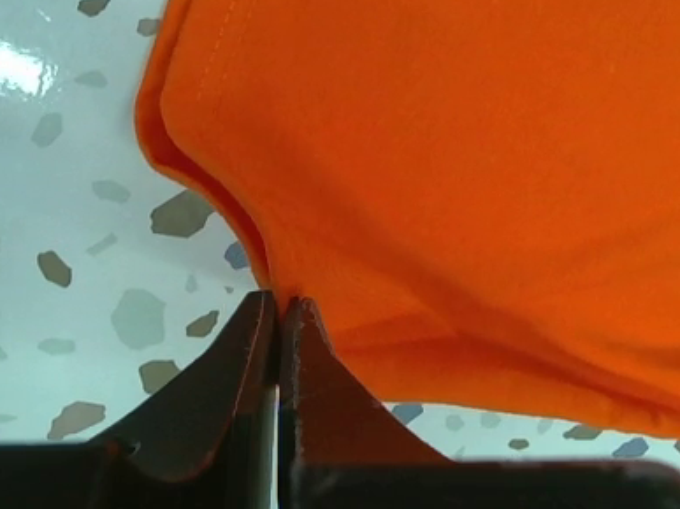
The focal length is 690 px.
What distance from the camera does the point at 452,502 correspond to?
0.108 ft

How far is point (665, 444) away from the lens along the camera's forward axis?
0.333m

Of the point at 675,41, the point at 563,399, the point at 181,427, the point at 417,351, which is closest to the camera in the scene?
the point at 181,427

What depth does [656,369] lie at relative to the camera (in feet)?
0.987

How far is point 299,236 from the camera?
22.6cm

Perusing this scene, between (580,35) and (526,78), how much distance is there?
22mm

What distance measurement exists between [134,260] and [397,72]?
0.103 m

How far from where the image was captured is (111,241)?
21.5cm

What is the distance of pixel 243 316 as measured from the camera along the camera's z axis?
12.6cm

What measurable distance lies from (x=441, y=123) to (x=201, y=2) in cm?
8.6

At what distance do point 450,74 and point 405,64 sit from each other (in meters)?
0.016

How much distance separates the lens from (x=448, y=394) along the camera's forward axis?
27.5cm

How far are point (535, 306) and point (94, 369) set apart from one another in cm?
16.2

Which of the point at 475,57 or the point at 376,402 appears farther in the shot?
the point at 475,57

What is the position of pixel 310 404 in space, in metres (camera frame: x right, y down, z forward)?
(-0.004, 0.019, 0.087)

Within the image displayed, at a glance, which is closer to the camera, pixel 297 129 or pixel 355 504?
pixel 355 504

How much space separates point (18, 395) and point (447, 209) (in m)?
0.159

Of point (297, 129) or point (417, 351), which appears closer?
point (297, 129)

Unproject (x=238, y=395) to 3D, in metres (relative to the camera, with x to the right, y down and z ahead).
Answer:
(-0.013, 0.018, 0.091)

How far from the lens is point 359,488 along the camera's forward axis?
3.3cm

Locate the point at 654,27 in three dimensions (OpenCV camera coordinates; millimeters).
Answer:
(105, -76, 225)

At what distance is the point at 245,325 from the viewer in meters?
0.121

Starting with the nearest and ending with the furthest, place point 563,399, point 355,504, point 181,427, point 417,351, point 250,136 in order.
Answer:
point 355,504 < point 181,427 < point 250,136 < point 417,351 < point 563,399
